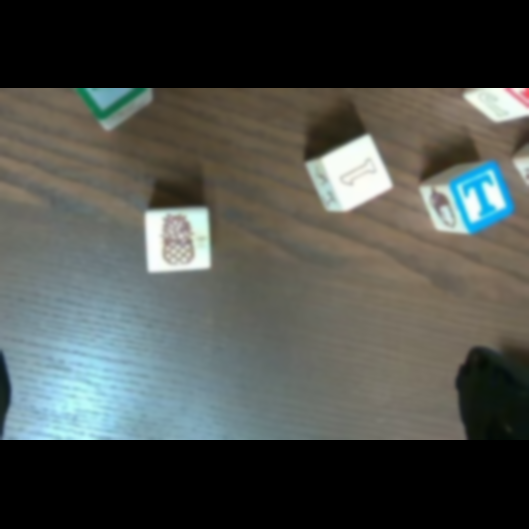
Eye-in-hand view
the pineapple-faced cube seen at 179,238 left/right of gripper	left
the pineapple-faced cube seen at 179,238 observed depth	0.224 m
